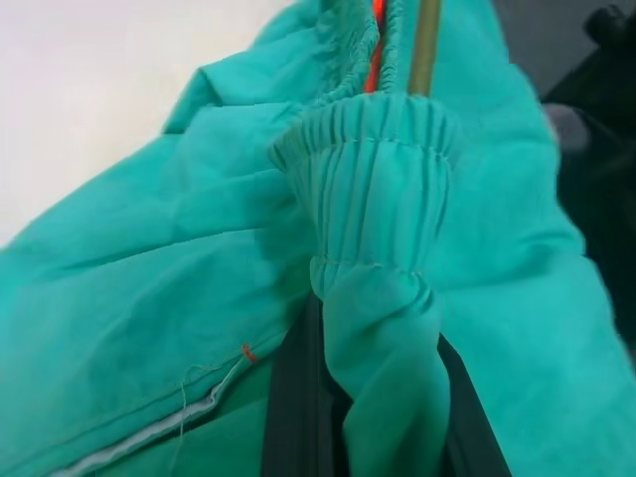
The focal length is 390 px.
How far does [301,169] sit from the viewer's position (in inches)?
2.76

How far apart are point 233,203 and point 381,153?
0.202 ft

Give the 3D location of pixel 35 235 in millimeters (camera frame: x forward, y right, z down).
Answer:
(123, -89, -2)

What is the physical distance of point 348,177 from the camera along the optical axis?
0.062m

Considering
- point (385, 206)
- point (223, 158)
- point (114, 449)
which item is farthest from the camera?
point (223, 158)

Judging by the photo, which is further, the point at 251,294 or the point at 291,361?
the point at 251,294

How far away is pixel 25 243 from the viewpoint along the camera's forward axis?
0.122 m

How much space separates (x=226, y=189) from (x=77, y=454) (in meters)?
0.073

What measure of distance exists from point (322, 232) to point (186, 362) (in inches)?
1.94

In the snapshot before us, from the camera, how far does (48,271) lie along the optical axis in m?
0.118

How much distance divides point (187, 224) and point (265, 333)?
42 mm

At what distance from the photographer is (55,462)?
0.286 ft

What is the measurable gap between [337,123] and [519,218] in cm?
7.6

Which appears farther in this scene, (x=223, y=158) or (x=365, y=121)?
(x=223, y=158)

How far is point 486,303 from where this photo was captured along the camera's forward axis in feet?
0.333

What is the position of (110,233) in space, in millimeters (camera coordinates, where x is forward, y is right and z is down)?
(117, -62, -2)

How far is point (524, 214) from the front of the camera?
0.373ft

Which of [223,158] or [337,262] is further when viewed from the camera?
[223,158]

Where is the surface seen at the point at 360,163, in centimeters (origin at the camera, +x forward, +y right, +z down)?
(6.1, 0.7, -1.2)

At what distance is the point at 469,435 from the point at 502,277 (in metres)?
0.063

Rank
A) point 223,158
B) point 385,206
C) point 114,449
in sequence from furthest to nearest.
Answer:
point 223,158 > point 114,449 > point 385,206

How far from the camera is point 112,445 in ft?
0.283

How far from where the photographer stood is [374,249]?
0.060 metres
